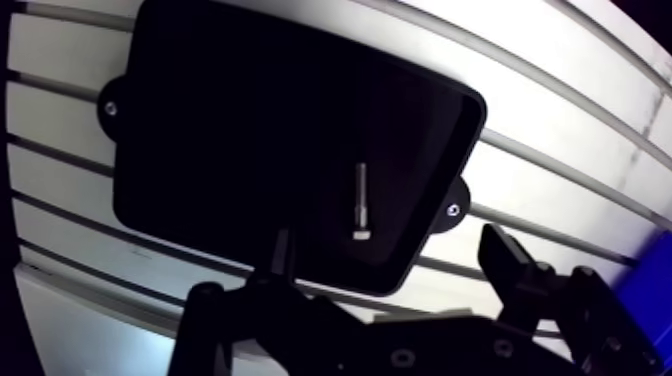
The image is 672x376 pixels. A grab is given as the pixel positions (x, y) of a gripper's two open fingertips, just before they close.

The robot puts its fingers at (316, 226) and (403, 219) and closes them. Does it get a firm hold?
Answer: Yes

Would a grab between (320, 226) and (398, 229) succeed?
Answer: Yes

